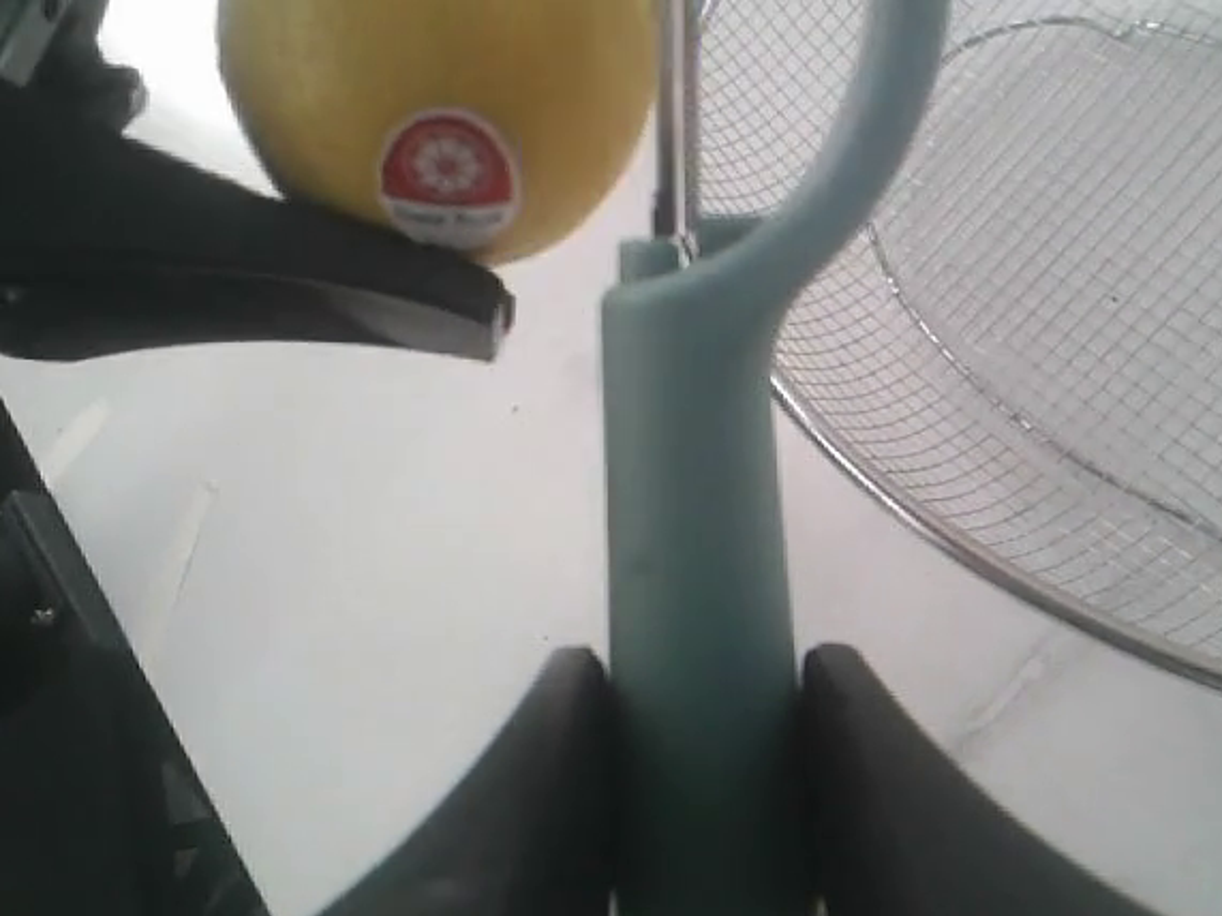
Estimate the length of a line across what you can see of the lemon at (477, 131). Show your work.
Physical span: about 4.6 cm
Opposite edges: (245, 131), (640, 131)
Span in the image = 640 - 245 = 395 px
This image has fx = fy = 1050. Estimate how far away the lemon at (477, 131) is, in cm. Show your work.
Depth = focal length * physical span / span in the image = 1050 * 4.6 / 395 = 12.2 cm
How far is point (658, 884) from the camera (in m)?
0.10
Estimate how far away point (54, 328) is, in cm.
14.1
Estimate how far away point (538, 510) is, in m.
0.37
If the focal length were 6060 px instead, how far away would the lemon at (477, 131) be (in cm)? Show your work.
Depth = focal length * physical span / span in the image = 6060 * 4.6 / 395 = 70.6 cm
